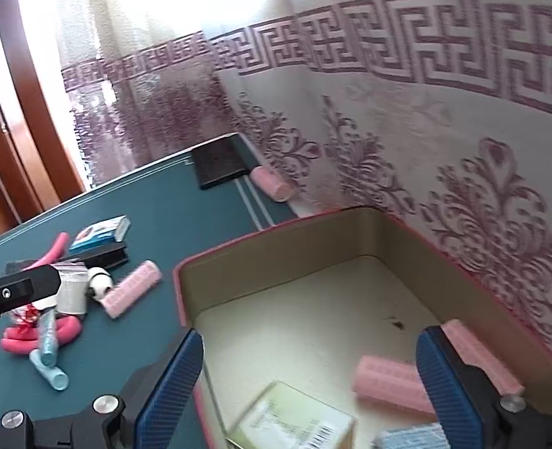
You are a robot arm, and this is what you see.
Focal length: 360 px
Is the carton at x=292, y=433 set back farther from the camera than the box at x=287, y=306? no
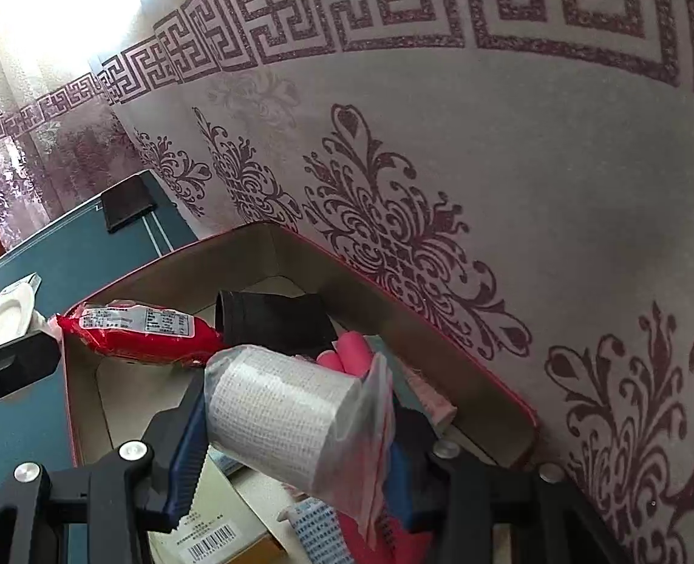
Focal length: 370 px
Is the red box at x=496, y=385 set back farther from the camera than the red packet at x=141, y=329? no
